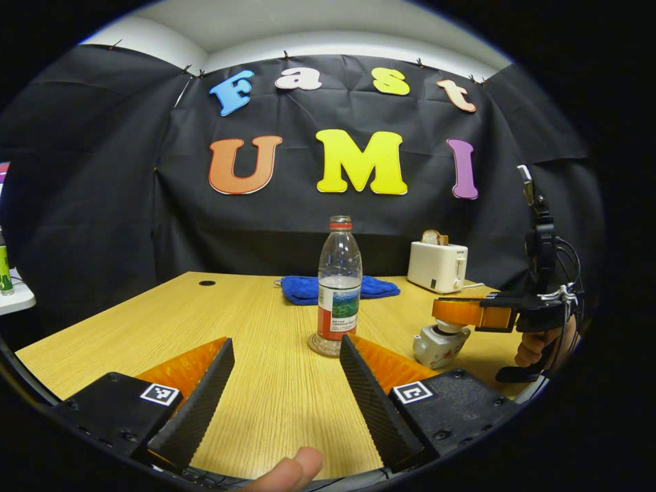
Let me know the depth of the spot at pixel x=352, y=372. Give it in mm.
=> 111
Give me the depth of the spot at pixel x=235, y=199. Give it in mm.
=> 694
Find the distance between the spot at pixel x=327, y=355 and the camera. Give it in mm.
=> 279
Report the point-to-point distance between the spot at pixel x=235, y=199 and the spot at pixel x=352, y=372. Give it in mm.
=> 728
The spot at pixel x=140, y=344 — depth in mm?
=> 201
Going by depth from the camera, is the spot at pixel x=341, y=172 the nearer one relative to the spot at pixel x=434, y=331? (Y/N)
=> N.
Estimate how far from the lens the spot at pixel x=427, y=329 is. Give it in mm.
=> 251
